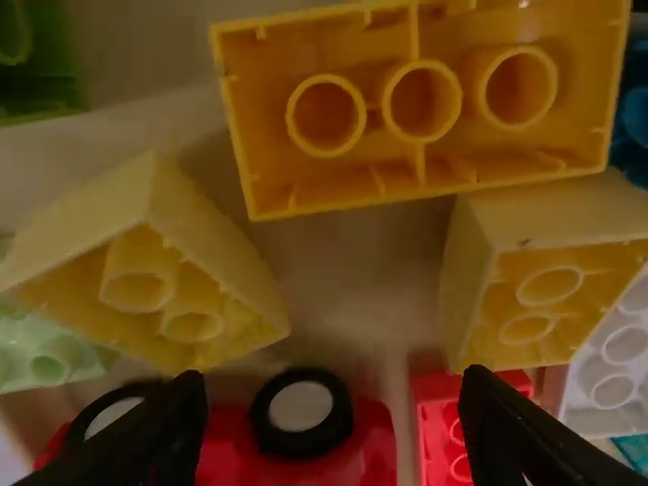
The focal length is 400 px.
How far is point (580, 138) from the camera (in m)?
0.079
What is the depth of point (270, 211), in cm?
7.8
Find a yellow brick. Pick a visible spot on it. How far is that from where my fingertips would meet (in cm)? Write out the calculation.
Where the fingertips would meet: at (334, 390), depth: about 9.5 cm
Yellow brick: at (417, 172), depth: about 8.0 cm
Ahead = object depth - fingertip depth = 8.0 - 9.5 = -1.5 cm
Right of the fingertips: about 1.7 cm
Down from the fingertips: about -4.9 cm
Distance = sqrt(ahead^2 + right^2 + down^2) = sqrt((-1.5)^2 + 1.7^2 + (-4.9)^2) = 5.4 cm
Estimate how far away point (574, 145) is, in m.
0.080
